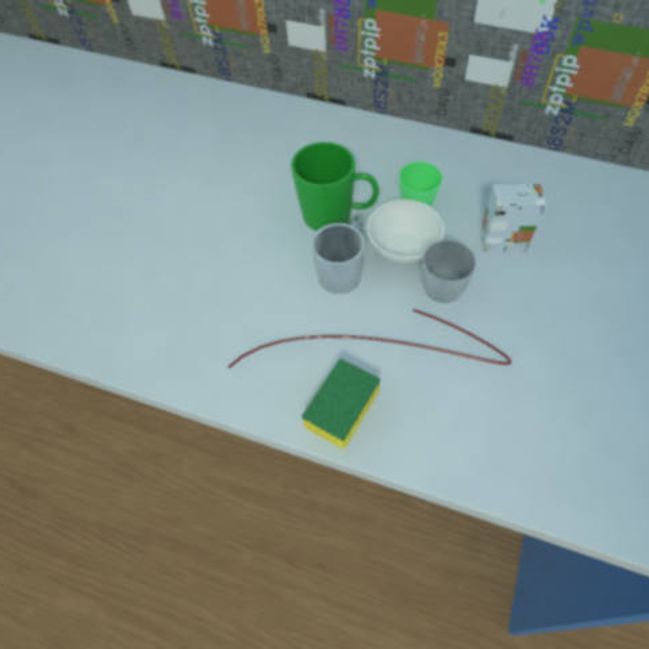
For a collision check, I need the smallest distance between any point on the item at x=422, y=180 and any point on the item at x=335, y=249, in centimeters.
8.5 cm

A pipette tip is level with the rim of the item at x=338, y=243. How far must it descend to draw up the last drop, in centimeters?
7.0 cm

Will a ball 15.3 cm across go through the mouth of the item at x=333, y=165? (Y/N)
N

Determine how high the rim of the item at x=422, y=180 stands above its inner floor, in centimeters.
5.1 cm

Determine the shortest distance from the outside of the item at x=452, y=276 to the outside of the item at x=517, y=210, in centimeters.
5.5 cm

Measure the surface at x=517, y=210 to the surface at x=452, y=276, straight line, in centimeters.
12.4 cm

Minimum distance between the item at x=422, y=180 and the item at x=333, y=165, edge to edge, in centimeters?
3.8 cm

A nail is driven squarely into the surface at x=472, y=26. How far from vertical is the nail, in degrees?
90 deg

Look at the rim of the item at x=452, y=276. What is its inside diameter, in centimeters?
6.8 cm

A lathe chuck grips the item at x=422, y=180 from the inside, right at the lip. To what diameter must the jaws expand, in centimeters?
6.3 cm

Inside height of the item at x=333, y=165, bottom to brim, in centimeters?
10.0 cm

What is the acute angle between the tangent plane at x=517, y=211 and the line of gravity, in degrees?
2 deg

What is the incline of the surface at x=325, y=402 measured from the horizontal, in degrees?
0 deg

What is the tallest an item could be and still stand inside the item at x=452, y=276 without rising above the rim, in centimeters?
5.5 cm

